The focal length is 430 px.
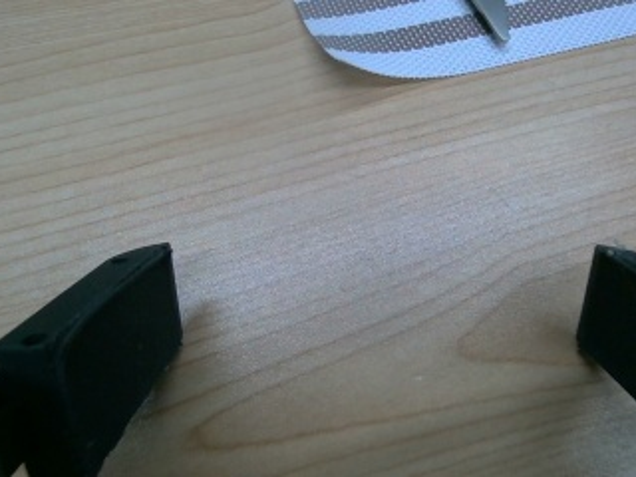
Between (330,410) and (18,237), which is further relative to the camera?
(18,237)

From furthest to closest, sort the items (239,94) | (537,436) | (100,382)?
(239,94), (537,436), (100,382)

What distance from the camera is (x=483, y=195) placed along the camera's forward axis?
11.5cm

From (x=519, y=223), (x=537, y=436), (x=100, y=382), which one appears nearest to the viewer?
(x=100, y=382)

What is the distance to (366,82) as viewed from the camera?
0.439 feet

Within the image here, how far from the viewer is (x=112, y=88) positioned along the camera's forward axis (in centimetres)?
13.6

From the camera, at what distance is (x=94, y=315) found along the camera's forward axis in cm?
6.6

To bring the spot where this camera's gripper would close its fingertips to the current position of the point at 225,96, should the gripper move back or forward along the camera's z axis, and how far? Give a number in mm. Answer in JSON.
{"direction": "forward", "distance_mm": 20}

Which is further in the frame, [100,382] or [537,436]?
[537,436]

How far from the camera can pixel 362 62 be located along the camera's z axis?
0.129 metres

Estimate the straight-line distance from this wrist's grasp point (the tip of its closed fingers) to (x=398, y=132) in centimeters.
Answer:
4.1

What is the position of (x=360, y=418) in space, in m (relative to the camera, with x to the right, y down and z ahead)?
(0.009, 0.038, 0.092)

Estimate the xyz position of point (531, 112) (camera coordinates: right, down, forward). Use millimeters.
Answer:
(64, -38, 127)

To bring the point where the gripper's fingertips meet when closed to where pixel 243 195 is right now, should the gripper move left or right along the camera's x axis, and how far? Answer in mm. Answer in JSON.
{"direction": "left", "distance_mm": 34}

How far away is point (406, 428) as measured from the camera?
0.297ft

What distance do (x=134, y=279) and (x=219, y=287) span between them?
1.24 inches

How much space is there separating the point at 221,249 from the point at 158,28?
8.8 cm

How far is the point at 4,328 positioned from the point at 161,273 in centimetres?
5.0

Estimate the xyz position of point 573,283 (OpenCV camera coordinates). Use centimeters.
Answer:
(6.3, 1.1, 10.3)

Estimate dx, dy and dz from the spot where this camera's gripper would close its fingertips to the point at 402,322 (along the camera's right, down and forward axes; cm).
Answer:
(0.6, 1.2, -1.3)

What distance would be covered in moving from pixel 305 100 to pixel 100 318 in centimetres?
8.9

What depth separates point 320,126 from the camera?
0.416 ft

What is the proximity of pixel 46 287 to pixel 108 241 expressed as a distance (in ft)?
0.058

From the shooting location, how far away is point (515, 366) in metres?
0.095

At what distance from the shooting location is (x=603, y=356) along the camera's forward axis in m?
0.078

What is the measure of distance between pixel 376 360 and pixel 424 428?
1.7 centimetres
